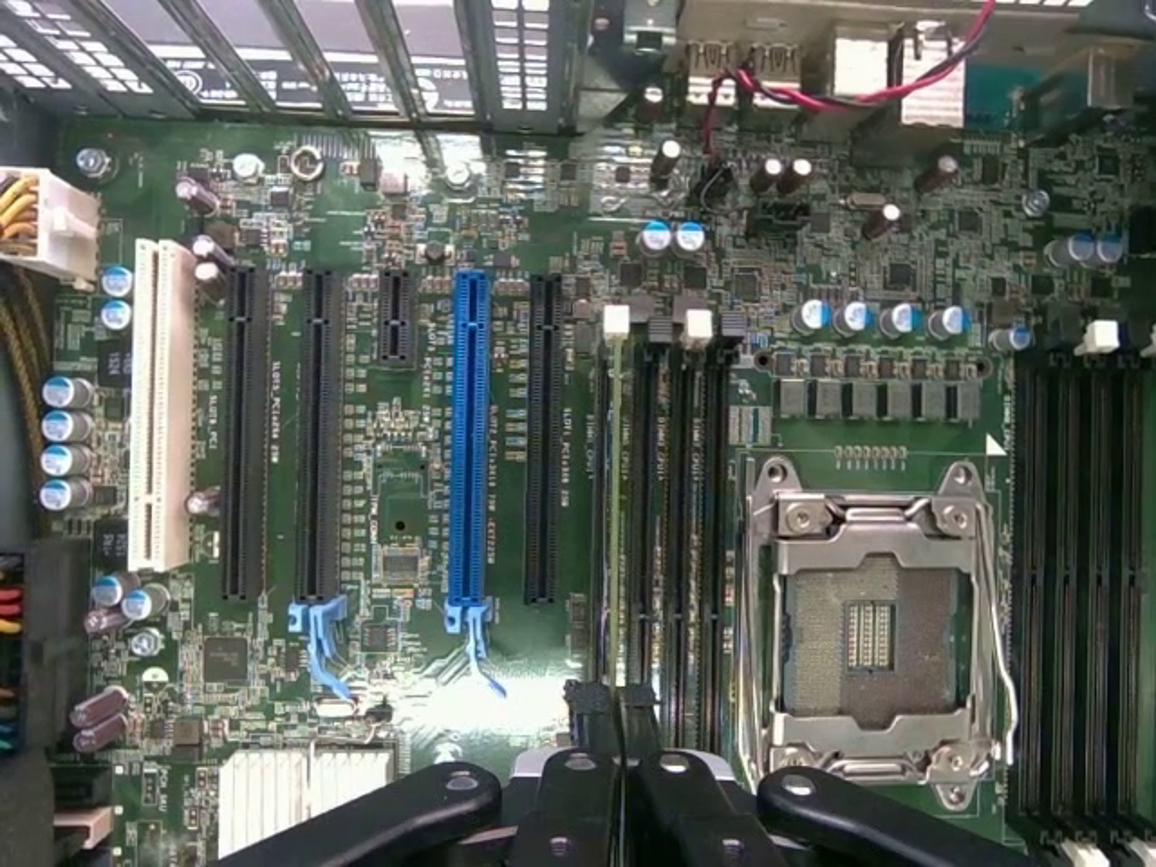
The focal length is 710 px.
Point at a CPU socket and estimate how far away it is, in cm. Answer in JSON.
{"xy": [876, 624], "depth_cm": 20.5}
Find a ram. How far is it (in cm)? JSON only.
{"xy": [616, 506], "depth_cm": 20.0}
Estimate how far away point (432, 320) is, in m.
0.20
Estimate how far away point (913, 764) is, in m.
0.20
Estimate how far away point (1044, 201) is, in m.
0.21
